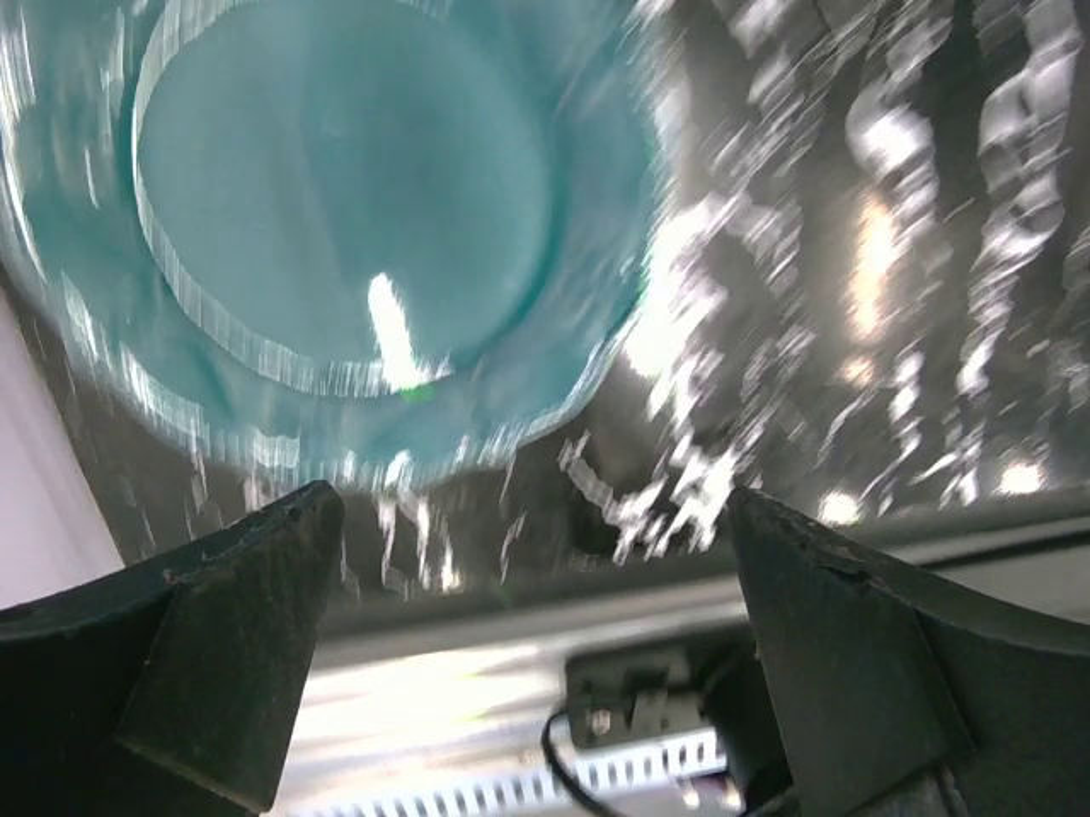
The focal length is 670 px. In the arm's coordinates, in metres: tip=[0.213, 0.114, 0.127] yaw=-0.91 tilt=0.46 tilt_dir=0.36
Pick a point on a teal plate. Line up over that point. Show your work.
Teal plate: pixel (338, 234)
Where the gripper would land: (500, 352)
Offset right in the picture ≈ -0.054 m
Offset up in the picture ≈ 0.041 m
Picture right, in the arm's axes = (cos(yaw), sin(yaw)) = (cos(-0.91), sin(-0.91)) = (0.614, -0.790)
Picture up, in the arm's axes = (-sin(yaw), cos(yaw)) = (0.790, 0.614)
Move = offset right × picture right + offset up × picture up = -0.054 × (0.614, -0.790) + 0.041 × (0.790, 0.614) = (-0.001, 0.068) m
Target = tip + move = (0.213, 0.114) + (-0.001, 0.068) = (0.212, 0.182) m
Length of the move = √((-0.001)² + 0.068²) = 0.068 m
Lined up to begin with (within 0.02 m)? 0.068 ≥ 0.02, so no
